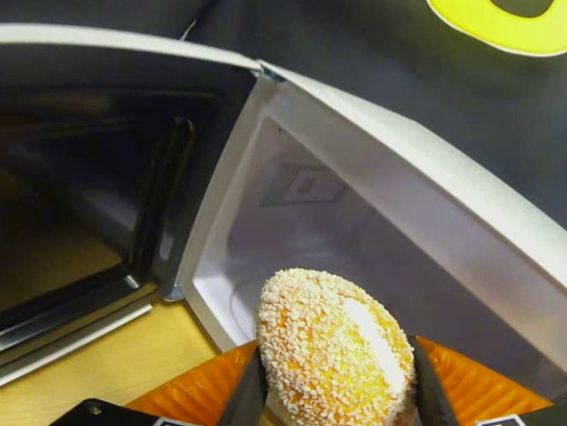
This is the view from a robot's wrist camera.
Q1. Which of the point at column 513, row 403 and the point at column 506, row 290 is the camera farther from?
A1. the point at column 506, row 290

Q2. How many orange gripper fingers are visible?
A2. Two

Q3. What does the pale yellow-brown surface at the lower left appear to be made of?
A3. Wood

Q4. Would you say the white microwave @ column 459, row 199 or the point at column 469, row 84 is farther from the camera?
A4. the point at column 469, row 84

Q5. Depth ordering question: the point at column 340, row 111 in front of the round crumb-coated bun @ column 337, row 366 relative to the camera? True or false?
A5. false

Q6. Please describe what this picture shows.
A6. A gripper with orange ribbed fingers holds a seed-covered, bun-like object in front of an open white microwave on a light wooden surface.

